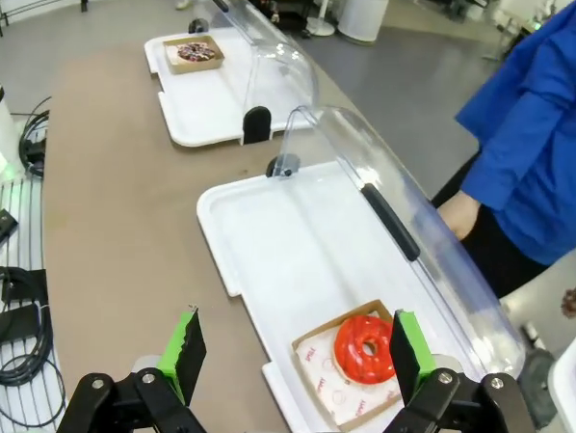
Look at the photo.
distance from camera to point x=133, y=204 (m) ... 0.52
distance from camera to point x=478, y=68 (m) ... 3.52
distance from camera to point x=271, y=7 (m) ... 2.76
distance from camera to point x=64, y=244 (m) ... 0.46
distance from camera to point x=156, y=99 (m) ... 0.68
distance from camera to point x=76, y=248 (m) ... 0.46
